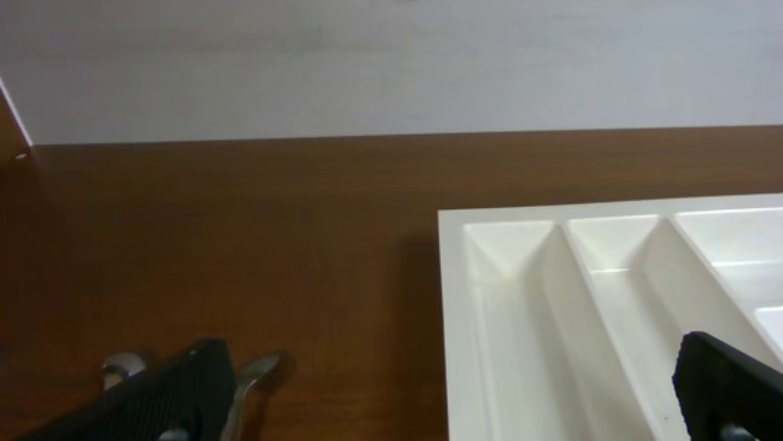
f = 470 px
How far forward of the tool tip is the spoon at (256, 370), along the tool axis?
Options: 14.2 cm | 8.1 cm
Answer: 14.2 cm
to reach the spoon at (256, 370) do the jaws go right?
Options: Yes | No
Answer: No
